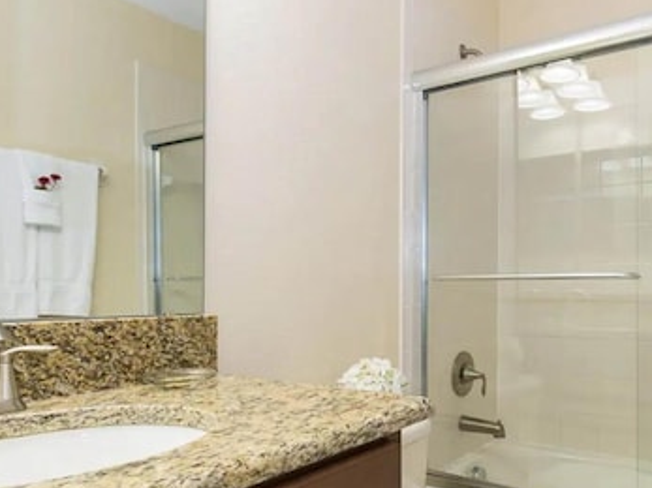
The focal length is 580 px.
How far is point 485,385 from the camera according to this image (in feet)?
6.98

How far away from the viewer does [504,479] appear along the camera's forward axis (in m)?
1.81

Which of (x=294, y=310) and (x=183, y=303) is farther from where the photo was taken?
(x=294, y=310)

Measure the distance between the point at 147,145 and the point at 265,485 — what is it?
80 centimetres

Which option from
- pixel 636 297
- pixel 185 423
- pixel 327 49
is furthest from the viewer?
pixel 636 297

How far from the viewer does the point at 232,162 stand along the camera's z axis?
135 cm

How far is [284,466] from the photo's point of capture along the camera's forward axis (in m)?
0.60

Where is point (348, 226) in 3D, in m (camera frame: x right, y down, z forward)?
(0.07, -0.05, 1.65)

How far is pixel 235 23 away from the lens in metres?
1.39

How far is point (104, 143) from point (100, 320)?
0.33 m

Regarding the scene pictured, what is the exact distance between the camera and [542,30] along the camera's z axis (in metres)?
2.45

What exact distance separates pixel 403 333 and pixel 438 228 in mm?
405

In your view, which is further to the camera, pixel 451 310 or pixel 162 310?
pixel 451 310

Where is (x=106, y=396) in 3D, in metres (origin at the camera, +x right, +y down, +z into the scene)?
(-0.35, 0.25, 0.94)

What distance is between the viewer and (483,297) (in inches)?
84.1

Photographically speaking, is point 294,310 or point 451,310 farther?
point 451,310

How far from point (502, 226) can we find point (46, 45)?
1.68 metres

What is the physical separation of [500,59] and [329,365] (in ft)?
3.70

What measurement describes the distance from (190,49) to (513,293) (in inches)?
58.7

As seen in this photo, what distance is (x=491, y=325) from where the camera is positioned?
2172mm

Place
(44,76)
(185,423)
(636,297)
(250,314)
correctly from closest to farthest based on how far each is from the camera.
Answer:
(185,423), (44,76), (250,314), (636,297)

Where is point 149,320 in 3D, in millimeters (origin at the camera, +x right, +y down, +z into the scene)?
(-326, 147, 1110)

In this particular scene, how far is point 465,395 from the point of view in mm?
2048
